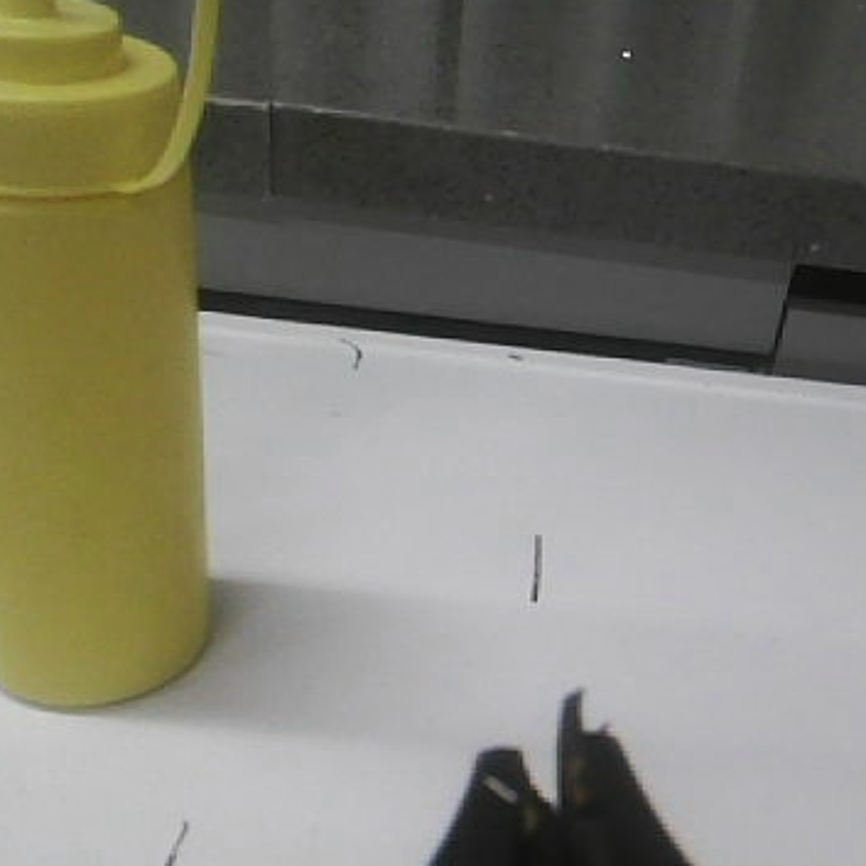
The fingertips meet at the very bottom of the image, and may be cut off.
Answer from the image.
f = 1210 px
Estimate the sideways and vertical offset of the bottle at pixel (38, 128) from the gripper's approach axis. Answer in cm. 10.0 cm left, 5.6 cm up.
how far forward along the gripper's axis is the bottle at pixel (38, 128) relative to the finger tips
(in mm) 150 mm.
